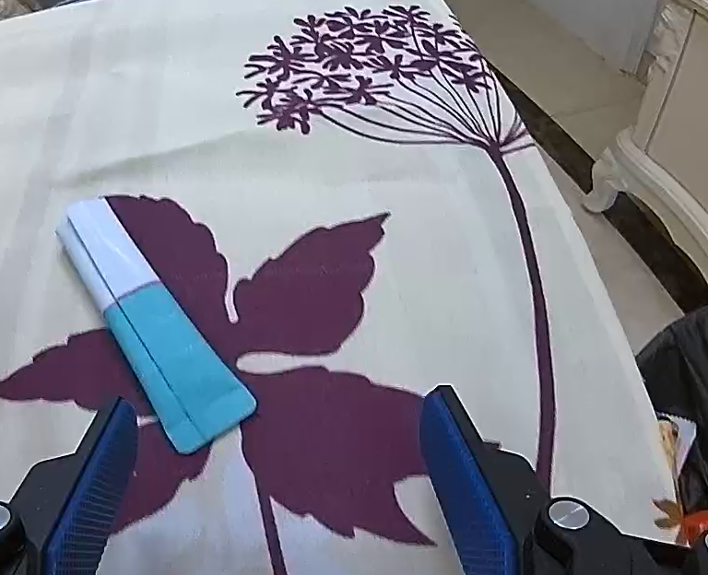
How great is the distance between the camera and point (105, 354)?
150 millimetres

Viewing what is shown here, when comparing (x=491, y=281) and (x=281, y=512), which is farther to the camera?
(x=491, y=281)

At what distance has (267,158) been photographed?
0.646ft

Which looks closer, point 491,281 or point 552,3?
point 491,281

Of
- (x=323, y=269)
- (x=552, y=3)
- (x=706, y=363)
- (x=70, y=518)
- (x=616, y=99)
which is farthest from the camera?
(x=552, y=3)

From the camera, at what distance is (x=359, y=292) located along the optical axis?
6.42 inches

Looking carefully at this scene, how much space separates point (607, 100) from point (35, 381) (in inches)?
58.97

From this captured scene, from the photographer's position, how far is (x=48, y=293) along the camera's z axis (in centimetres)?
16.2

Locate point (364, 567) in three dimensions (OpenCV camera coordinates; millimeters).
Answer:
(4, 63, 117)

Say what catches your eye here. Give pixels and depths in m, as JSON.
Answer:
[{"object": "wrapper", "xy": [158, 322], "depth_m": 0.150}]

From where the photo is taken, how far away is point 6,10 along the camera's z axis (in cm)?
79.4

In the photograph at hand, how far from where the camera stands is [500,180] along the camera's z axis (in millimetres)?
190

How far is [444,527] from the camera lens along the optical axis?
0.12 meters

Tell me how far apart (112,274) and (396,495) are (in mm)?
101

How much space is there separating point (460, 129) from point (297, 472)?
138 millimetres

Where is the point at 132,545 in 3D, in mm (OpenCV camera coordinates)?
(-51, 62, 118)

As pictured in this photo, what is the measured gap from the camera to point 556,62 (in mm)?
1427
